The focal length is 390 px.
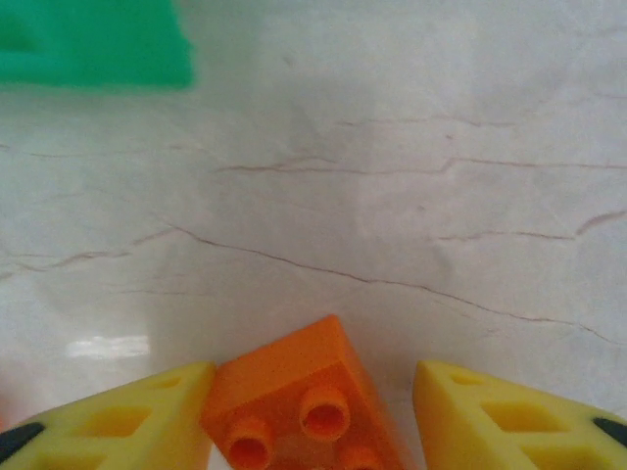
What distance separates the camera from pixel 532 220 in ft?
0.280

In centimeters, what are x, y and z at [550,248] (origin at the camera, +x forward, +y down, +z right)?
(8.7, 0.3, 5.5)

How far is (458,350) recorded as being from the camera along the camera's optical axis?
93 mm

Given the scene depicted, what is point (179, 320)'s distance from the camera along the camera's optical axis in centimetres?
9.0

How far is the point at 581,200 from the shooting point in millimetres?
84

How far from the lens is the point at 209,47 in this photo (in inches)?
2.95

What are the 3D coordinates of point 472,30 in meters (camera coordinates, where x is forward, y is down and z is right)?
(0.075, -0.041, 0.032)

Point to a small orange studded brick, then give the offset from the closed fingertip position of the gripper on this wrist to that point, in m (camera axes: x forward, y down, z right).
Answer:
[294,406], offset (-0.017, -0.001, -0.004)

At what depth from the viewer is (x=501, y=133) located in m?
0.080

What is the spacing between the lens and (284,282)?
88mm

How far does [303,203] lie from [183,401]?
0.046m

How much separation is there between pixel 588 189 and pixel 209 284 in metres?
0.087

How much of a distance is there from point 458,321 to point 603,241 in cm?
3.7

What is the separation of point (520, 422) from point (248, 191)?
7.0 centimetres

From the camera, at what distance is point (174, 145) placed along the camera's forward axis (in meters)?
0.080
